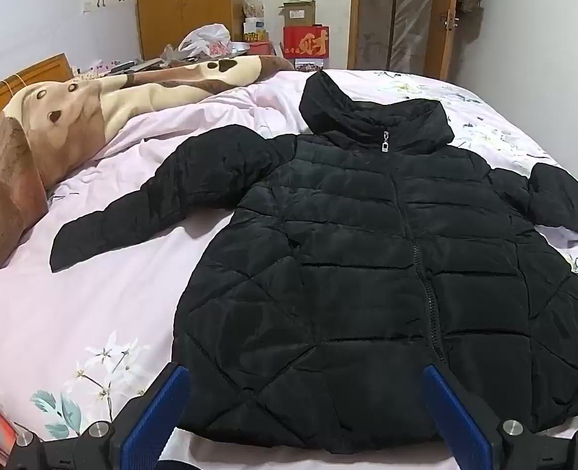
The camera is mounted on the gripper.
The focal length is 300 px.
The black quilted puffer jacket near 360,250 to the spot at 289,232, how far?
Approximately 8.5cm.
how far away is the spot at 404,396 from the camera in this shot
Approximately 20.3cm.
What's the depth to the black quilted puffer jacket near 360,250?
Approximately 32.6cm.
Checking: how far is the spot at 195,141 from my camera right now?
Approximately 46.2cm.
